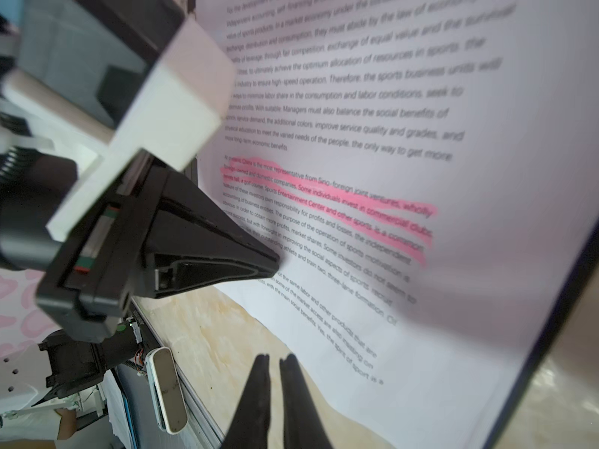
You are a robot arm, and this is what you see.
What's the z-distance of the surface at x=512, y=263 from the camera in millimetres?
approximately 90 millimetres
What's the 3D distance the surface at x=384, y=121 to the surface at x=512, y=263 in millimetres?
approximately 64 millimetres
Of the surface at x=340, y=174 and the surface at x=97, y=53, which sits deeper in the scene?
the surface at x=340, y=174
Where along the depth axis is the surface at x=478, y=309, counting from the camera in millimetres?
approximately 98 millimetres
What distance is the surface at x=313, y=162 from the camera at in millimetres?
approximately 133 millimetres
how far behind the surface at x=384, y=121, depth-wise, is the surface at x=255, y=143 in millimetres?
approximately 51 millimetres
